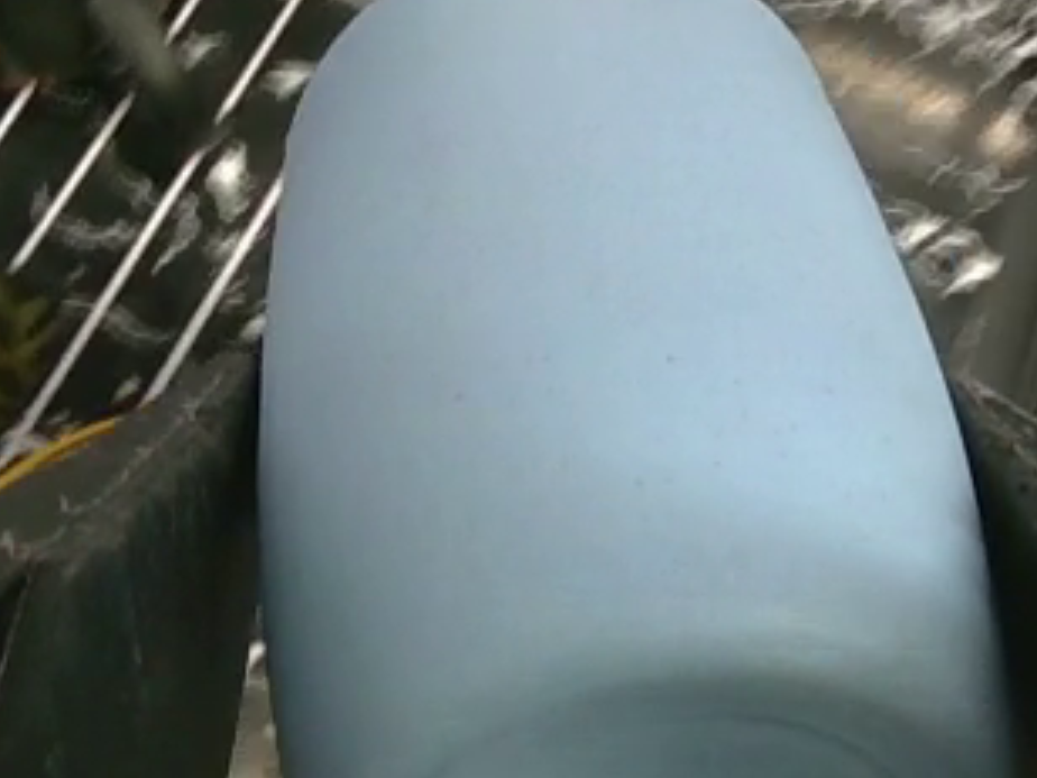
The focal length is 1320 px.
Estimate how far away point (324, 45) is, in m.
0.49
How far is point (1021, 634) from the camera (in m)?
0.11
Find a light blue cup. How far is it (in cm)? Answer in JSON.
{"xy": [638, 655], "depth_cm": 8.7}
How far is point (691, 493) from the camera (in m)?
0.09
